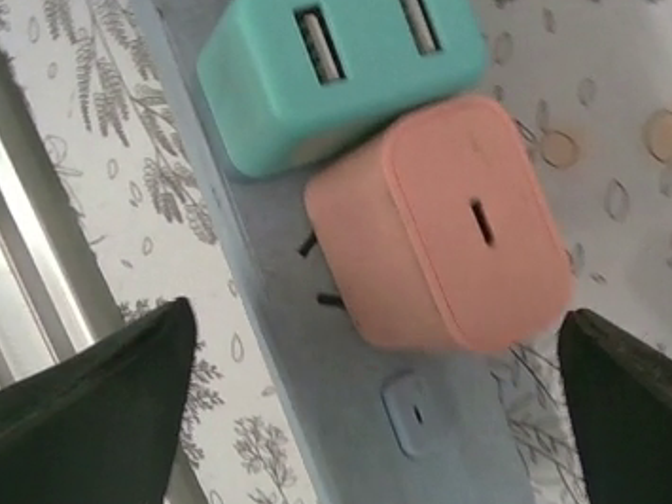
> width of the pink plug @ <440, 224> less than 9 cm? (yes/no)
yes
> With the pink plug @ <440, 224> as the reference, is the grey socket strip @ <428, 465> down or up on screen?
down
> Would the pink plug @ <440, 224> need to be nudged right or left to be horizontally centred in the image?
left
